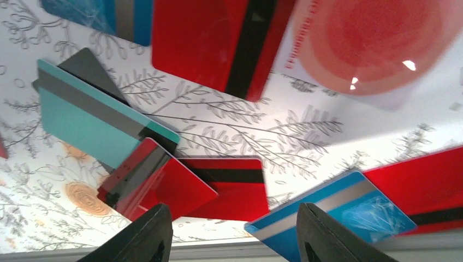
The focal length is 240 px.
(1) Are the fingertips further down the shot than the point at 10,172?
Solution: Yes
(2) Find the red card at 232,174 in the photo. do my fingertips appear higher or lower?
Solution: Lower
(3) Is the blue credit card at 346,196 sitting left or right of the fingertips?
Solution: Right
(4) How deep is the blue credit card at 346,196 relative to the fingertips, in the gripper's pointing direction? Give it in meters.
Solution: Approximately 0.028 m
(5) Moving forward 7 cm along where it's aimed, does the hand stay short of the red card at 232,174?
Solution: No
